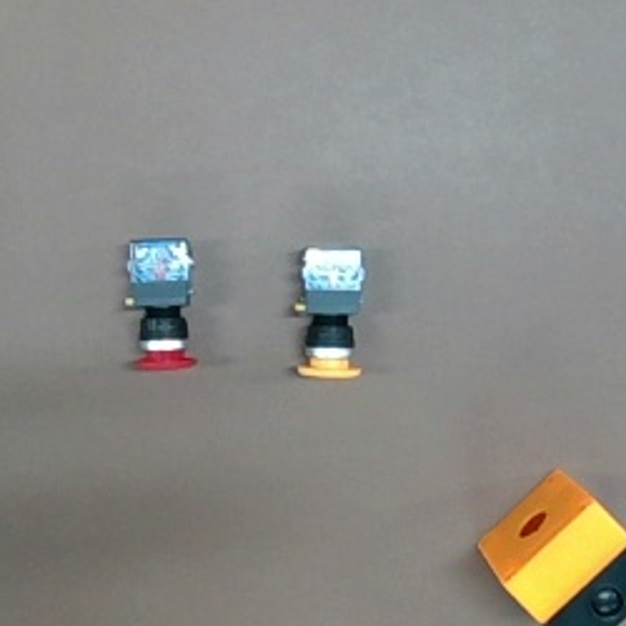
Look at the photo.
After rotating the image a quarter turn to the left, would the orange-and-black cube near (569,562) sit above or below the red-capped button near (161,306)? Above
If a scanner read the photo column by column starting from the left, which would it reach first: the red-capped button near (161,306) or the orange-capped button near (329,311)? The red-capped button
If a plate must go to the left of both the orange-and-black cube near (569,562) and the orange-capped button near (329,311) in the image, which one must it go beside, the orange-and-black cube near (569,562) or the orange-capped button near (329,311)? The orange-capped button
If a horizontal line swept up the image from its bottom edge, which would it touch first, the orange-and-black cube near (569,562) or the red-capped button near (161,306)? The orange-and-black cube
